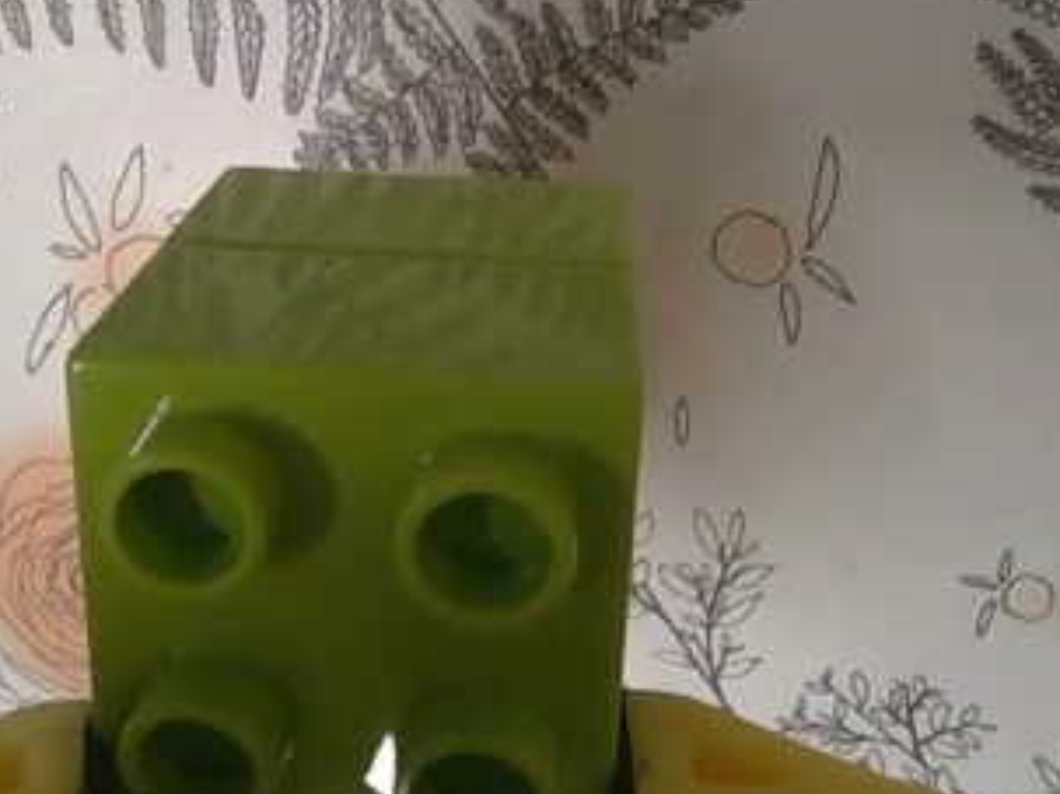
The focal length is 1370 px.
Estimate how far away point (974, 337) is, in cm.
14.3
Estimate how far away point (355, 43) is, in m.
0.144
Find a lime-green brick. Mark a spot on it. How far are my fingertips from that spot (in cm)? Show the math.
Where the fingertips would meet: at (353, 774), depth ≈ 9.3 cm
Lime-green brick: at (362, 463), depth ≈ 7.5 cm
Forward = object depth - fingertip depth = 7.5 - 9.3 = -1.8 cm
Right of the fingertips ≈ 0.0 cm
Down from the fingertips ≈ -2.4 cm
Total distance = √(forward² + right² + down²) = √((-1.8)² + 0.0² + (-2.4)²) = 3.0 cm
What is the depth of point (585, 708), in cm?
7.9
